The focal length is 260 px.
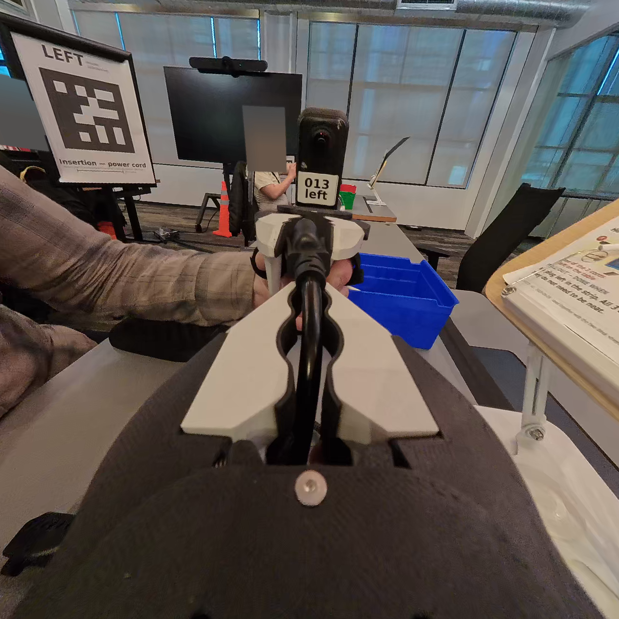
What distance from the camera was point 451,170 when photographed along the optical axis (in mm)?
4573

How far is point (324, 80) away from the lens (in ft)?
13.646

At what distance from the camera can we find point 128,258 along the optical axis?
365 mm

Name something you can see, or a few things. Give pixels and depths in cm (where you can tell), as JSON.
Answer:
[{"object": "blue bin", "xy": [402, 301], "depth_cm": 40.5}, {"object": "black cord", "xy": [309, 351]}]

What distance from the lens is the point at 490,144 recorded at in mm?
4291

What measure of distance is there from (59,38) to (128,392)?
0.809 meters

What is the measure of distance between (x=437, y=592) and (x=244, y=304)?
31.3 centimetres

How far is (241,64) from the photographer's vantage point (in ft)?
9.593

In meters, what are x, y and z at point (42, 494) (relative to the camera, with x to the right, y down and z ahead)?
(-0.239, 0.165, 0.232)

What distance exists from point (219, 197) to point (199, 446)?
176.51 inches

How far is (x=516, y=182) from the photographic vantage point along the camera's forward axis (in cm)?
420.3

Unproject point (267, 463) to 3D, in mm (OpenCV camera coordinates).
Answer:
(-36, 133, 224)

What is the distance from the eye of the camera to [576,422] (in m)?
0.342

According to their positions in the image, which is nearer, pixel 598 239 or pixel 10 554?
pixel 10 554

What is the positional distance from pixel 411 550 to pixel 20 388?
0.448 metres

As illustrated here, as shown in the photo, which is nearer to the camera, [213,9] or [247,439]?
[247,439]

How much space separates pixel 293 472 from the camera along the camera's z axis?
0.052m

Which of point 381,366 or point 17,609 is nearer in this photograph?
point 17,609
